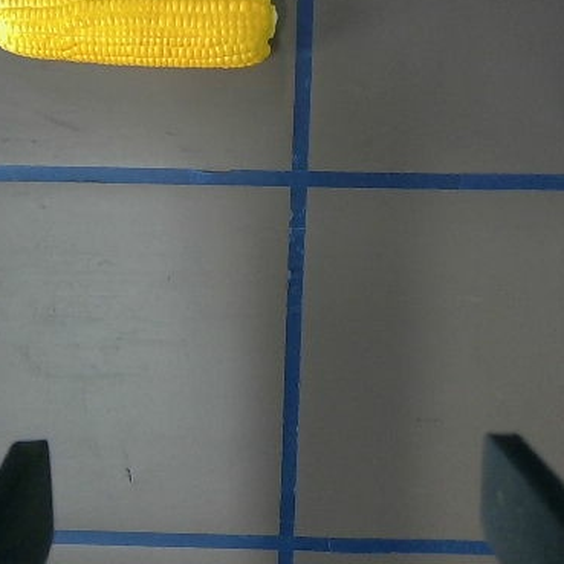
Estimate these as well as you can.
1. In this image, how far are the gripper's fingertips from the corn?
roughly 11 inches
